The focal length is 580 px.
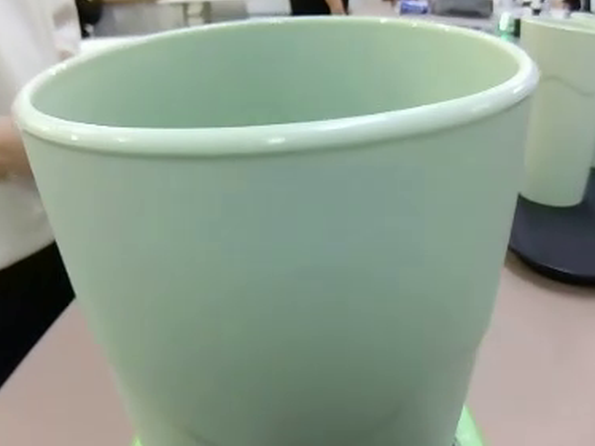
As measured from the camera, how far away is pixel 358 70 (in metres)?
0.112

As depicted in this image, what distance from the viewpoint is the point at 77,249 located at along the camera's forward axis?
66mm

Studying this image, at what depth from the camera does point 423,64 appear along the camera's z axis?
103 millimetres

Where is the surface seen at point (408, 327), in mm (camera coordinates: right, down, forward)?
(13, 12, 67)

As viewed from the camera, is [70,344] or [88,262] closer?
[88,262]

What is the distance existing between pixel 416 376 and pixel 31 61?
1.922 feet

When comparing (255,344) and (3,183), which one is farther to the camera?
(3,183)

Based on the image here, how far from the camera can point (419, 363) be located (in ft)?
0.237

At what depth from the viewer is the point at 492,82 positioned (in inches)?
3.47

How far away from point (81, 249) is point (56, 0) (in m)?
0.709

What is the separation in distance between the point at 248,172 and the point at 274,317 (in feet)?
0.057

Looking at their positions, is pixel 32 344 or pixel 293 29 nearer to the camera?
pixel 293 29

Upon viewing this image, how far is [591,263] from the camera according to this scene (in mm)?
398

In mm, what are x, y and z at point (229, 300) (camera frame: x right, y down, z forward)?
(-7, 8, 61)

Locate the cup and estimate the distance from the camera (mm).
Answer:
(272,297), 60 mm

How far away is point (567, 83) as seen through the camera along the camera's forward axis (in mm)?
433

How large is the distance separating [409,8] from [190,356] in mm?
2346

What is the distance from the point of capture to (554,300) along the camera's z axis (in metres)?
0.362
